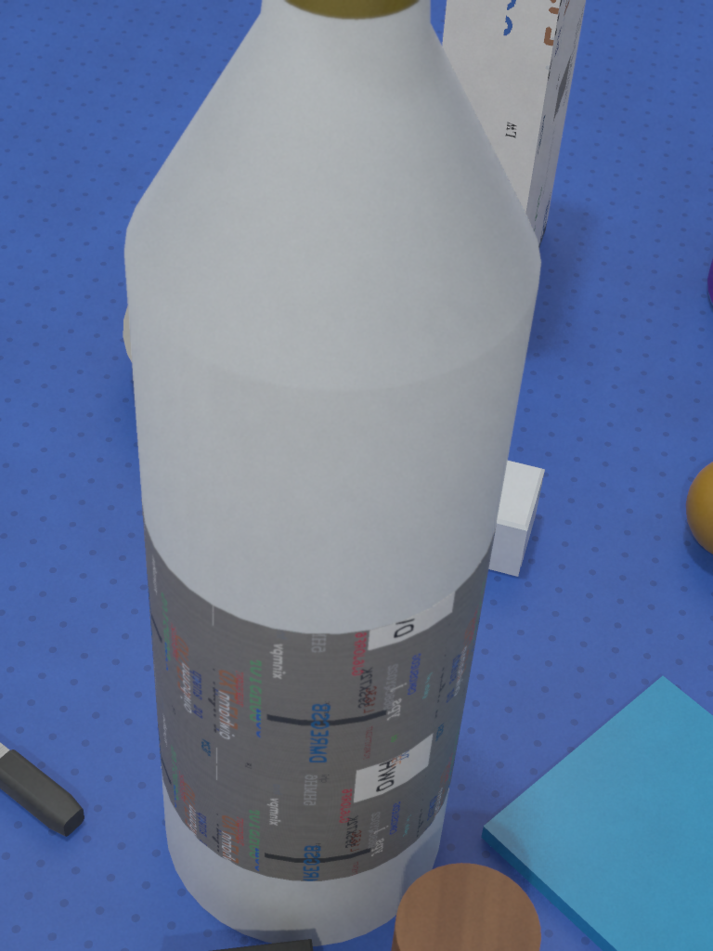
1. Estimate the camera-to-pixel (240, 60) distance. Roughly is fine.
Looking through the camera, pixel (240, 60) is about 30 centimetres away.
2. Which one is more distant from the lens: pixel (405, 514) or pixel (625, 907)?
Of pixel (405, 514) and pixel (625, 907), the camera is farther from pixel (625, 907).
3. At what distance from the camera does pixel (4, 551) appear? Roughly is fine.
Pixel (4, 551) appears at a camera distance of 57 centimetres.
